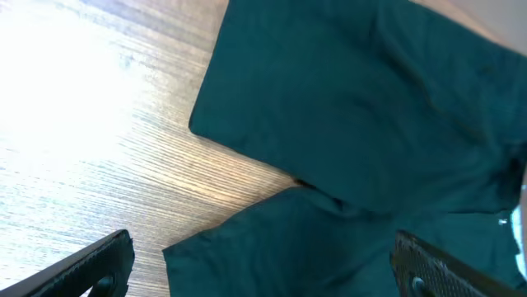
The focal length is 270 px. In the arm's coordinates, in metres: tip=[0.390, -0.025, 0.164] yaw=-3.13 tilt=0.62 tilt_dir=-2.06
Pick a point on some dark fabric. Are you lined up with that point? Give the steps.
Dark fabric: at (359, 93)
Spot straight below the gripper: (204, 197)
Error right in the picture ≈ 0.183 m
Error up in the picture ≈ 0.123 m
Picture right, in the arm's axes = (cos(yaw), sin(yaw)) = (cos(-3.13), sin(-3.13)) = (-1.000, -0.012)
Picture up, in the arm's axes = (-sin(yaw), cos(yaw)) = (0.012, -1.000)
Move = error right * picture right + error up * picture up = 0.183 * (-1.000, -0.012) + 0.123 * (0.012, -1.000) = (-0.182, -0.125) m
Target = tip + move = (0.390, -0.025) + (-0.182, -0.125) = (0.208, -0.150) m
Distance to move = sqrt((-0.182)^2 + (-0.125)^2) = 0.221 m
Lined up (within 0.02 m)? 0.221 >= 0.02, so no
